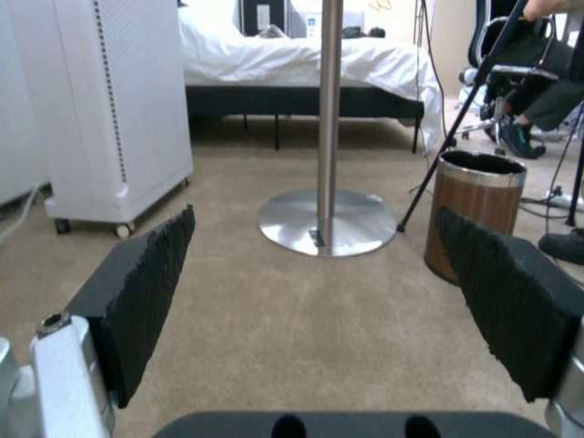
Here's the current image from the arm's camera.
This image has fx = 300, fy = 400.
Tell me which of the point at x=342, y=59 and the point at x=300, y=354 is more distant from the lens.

point at x=342, y=59

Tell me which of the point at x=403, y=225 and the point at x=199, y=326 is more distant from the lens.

point at x=403, y=225

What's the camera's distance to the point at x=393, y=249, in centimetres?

104.3

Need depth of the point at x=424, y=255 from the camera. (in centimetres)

100.7

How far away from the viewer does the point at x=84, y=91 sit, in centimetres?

95.4

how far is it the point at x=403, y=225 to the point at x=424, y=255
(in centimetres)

15.0

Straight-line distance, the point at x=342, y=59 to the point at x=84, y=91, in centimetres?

160.5

